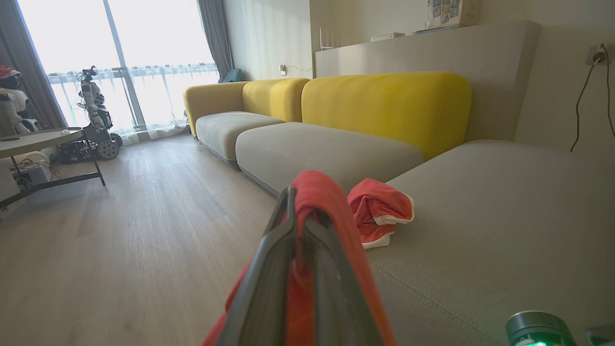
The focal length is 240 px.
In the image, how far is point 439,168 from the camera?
0.811m

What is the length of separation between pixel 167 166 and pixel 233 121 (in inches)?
31.51

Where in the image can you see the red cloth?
[321, 201]

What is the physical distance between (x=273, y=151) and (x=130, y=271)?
32.73 inches

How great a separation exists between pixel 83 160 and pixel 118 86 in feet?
3.625

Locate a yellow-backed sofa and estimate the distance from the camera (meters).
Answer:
(384, 106), 1.292 meters

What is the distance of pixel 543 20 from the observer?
99.4cm

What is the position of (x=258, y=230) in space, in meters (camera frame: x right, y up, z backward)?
(-0.232, -0.322, -1.163)

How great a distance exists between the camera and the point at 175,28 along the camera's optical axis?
3248 millimetres

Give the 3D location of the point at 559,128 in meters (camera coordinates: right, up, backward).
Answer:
(1.192, 0.176, -1.036)

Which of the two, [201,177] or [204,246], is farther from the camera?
[201,177]

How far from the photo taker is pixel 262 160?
139.4 centimetres

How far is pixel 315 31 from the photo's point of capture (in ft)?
7.092

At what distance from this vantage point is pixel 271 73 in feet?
9.285

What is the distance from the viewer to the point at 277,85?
2208 millimetres

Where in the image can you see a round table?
(38, 139)

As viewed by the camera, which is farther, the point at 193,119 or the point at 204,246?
the point at 193,119

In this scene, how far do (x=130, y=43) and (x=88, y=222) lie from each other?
2.761 m

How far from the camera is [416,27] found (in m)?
1.622
